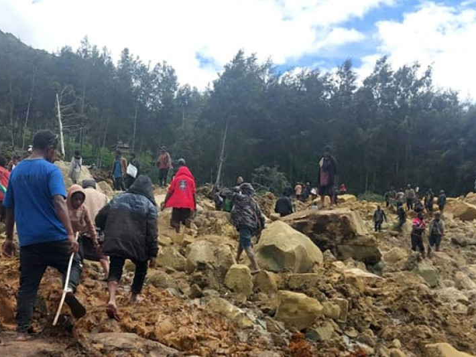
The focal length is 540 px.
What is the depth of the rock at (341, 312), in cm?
662.1
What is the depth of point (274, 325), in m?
5.805
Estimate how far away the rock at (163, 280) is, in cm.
641.8
